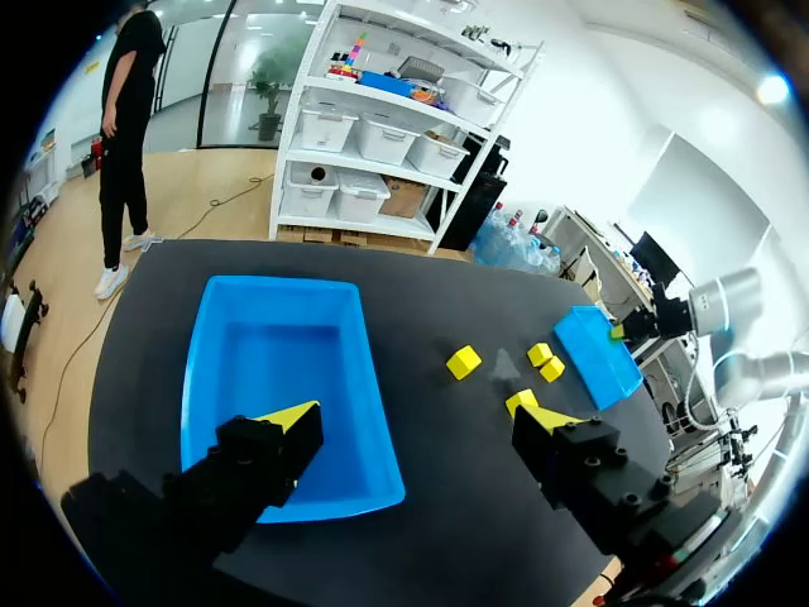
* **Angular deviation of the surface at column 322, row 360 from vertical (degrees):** 90
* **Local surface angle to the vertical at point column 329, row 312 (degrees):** 3
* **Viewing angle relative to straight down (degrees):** 47
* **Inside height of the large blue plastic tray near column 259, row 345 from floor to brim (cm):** 6.8
